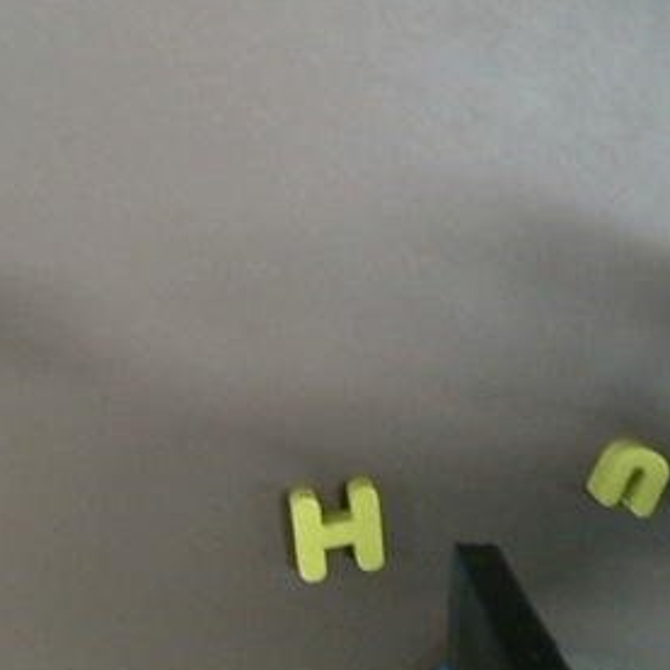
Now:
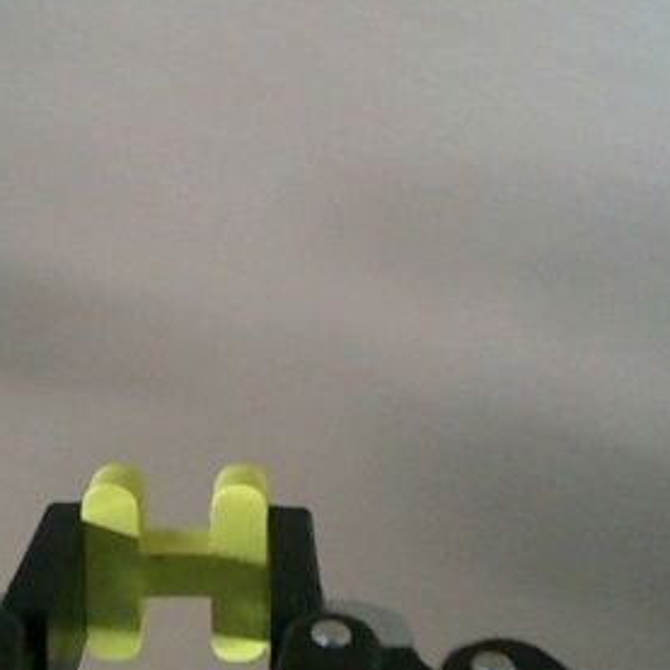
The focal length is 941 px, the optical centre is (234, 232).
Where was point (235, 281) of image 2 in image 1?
[16, 45]
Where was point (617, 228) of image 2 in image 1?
[367, 17]
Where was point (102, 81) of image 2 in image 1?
out of view
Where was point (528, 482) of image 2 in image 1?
[283, 255]
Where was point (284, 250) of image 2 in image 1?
[64, 16]
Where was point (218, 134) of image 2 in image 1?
out of view
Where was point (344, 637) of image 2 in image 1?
on the gripper
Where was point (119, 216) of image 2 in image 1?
out of view
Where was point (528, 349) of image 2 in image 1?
[286, 127]
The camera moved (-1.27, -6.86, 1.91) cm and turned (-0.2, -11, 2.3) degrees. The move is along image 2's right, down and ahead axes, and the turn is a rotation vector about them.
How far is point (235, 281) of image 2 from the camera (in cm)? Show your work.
Same point in image 1: (16, 45)
Lens distortion: small
With the camera's turn undone = (16, 45) rotated by (0.2, 11, -2.3) degrees = (193, 52)
Shift in y = 52 - 281 = -229 px
Pixels from centre = 52 - 232 = -180 px
Depth = (focal length · move down - pixels from centre · move ahead) / shift = (941 · (-6.86) - (-180) · 1.91) / (-229) = (-6455.26 - (-343.8)) / (-229) = -6111.46 / (-229) = 26.7 cm
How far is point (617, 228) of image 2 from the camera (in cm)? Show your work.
Same point in image 1: (367, 17)
Lens distortion: small
With the camera's turn undone = (367, 17) rotated by (0.2, 11, -2.3) degrees = (550, -6)
Shift in y = -6 - 228 = -234 px
Pixels from centre = -6 - 232 = -238 px
Depth = (focal length · move down - pixels from centre · move ahead) / shift = (941 · (-6.86) - (-238) · 1.91) / (-234) = (-6455.26 - (-454.58)) / (-234) = -6000.68 / (-234) = 25.6 cm
